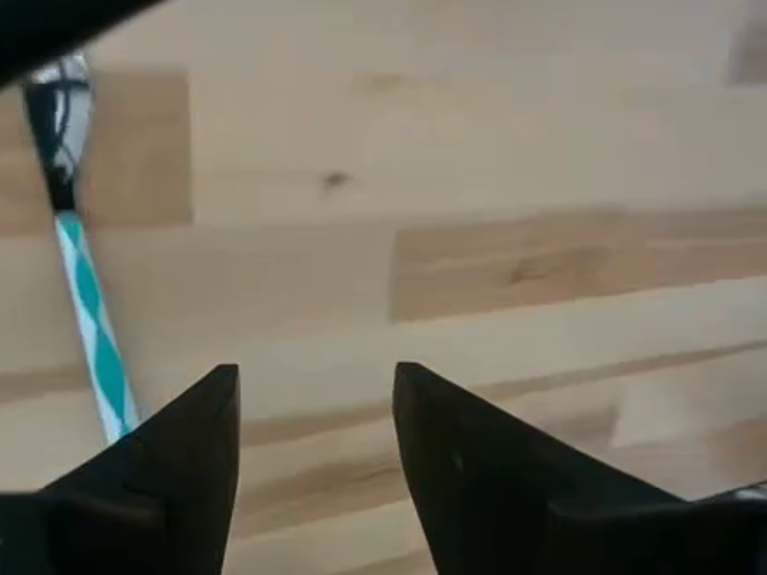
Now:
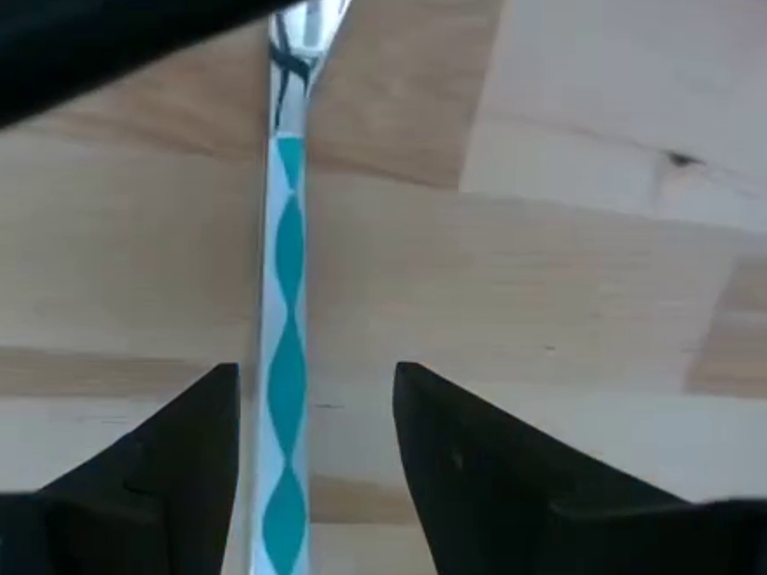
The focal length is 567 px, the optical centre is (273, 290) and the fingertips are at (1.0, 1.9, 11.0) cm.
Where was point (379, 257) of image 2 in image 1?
[151, 277]
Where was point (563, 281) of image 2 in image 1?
[283, 269]
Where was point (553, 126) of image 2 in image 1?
[245, 174]
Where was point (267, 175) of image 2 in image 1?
[58, 241]
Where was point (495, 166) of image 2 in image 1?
[215, 205]
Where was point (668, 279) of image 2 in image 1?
[353, 254]
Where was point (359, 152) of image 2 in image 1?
[119, 214]
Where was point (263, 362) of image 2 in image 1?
[89, 360]
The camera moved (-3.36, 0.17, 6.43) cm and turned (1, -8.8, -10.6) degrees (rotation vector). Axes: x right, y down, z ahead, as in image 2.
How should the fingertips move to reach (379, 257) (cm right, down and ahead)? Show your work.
Match in image 1: (151, 277)
Lens distortion: small
Without the rotation = (151, 277) rotated by (-1, 8.8, 10.6) degrees = (243, 273)
Disparity in x = 243 - 379 = -136 px
Pixels from centre = 243 - 273 = -30 px
Depth = (focal length · move right - pixels from centre · move ahead) / disparity = (567 · (-3.36) - (-30) · 6.43) / (-136) = (-1905.12 - (-192.9)) / (-136) = -1712.22 / (-136) = 12.6 cm
Right of the camera = (x - centre x) · depth / focal length = (379 - 273) · 12.6 / 567 = 2.4 cm
Down from the camera = (y - centre y) · depth / focal length = (257 - 290) · 12.6 / 567 = -0.7 cm
Offset = (right, down, depth) - fingertips = (2.4, -0.7, 12.6) - (1.0, 1.9, 11.0) = (1.4, -2.6, 1.6) cm
Would closing now pinch that exact spot? no
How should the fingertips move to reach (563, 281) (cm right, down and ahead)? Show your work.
Match in image 1: (283, 269)
Lens distortion: small
Without the rotation = (283, 269) rotated by (-1, 8.8, 10.6) degrees = (373, 289)
Disparity in x = 373 - 563 = -190 px
Pixels from centre = 373 - 273 = 100 px
Depth = (focal length · move right - pixels from centre · move ahead) / disparity = (567 · (-3.36) - 100 · 6.43) / (-190) = (-1905.12 - 643) / (-190) = -2548.12 / (-190) = 13.4 cm
Right of the camera = (x - centre x) · depth / focal length = (563 - 273) · 13.4 / 567 = 6.9 cm
Down from the camera = (y - centre y) · depth / focal length = (281 - 290) · 13.4 / 567 = -0.2 cm
Offset = (right, down, depth) - fingertips = (6.9, -0.2, 13.4) - (1.0, 1.9, 11.0) = (5.9, -2.1, 2.4) cm
Would closing now pinch that exact spot? no
